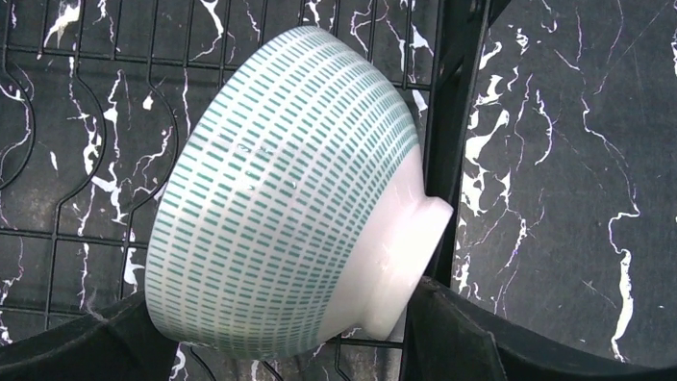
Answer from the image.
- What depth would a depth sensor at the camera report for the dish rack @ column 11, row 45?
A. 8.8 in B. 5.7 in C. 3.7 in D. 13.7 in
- A
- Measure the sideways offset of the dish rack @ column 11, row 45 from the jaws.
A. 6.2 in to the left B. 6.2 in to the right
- A
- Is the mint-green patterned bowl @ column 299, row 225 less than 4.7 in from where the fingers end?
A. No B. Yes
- B
